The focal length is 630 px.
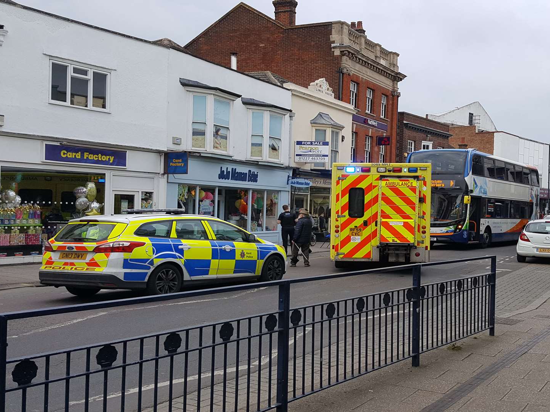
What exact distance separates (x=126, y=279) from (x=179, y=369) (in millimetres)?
7027

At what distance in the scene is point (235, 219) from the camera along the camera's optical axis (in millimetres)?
25779

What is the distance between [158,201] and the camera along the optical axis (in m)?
21.6

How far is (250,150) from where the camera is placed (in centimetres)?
2606

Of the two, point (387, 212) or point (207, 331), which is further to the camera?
point (387, 212)

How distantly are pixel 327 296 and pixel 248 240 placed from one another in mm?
8118

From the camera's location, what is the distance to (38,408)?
10.8 feet

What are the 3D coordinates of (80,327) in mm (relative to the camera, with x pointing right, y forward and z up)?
(-1095, 3601, -686)

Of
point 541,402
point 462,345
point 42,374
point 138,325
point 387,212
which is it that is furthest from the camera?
point 387,212

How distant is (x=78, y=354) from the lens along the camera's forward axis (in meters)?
3.35

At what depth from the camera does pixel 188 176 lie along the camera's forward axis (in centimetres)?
2278

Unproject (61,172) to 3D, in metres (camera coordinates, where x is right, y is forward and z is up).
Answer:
(-6.22, 18.61, 0.99)

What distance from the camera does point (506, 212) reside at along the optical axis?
30.2 m

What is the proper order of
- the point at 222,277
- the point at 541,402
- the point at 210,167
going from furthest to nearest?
the point at 210,167 → the point at 222,277 → the point at 541,402

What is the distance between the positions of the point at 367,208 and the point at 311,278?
11.6 m

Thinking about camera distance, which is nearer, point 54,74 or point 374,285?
point 374,285

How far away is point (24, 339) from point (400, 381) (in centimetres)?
380

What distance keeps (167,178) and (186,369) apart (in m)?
18.4

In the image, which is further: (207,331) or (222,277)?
(222,277)

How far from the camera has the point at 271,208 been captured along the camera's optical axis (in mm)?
28042

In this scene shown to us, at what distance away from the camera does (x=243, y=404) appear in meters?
4.58

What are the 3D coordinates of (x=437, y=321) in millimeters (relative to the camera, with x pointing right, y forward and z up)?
(1774, 6874, -1265)

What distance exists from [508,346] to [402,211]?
28.6 feet
